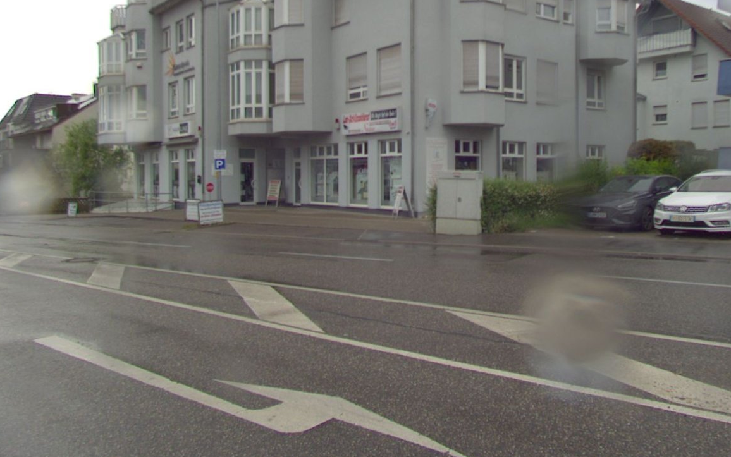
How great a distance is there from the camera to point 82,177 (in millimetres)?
39373

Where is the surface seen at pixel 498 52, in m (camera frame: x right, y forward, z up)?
(4.62, 21.34, 5.93)

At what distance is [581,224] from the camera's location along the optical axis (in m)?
15.9

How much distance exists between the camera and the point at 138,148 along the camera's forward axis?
115 feet

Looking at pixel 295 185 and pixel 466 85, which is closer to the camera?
pixel 466 85

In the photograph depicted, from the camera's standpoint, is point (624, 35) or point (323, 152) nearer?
point (624, 35)

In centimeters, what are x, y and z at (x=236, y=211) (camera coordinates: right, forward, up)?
(-570, 2808, 74)

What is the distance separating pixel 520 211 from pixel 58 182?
40.9 meters

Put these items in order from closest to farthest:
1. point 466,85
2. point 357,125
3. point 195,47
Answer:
point 466,85, point 357,125, point 195,47

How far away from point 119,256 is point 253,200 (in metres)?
15.0

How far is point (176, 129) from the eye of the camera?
29997 millimetres

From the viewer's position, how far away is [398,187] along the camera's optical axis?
22.5 metres

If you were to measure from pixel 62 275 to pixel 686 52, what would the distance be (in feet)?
119

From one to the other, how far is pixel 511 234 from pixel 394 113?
779cm

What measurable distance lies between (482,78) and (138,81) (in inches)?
747

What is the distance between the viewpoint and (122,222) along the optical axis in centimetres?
2733

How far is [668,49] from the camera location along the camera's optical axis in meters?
36.6

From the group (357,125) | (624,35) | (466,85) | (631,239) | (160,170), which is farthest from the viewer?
(160,170)

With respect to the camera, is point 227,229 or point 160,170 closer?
point 227,229

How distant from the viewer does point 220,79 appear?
1089 inches

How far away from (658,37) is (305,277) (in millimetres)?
35021

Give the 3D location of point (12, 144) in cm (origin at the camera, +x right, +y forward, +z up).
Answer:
(-4067, 7343, 947)

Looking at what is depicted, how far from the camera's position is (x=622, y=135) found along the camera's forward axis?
2814 centimetres
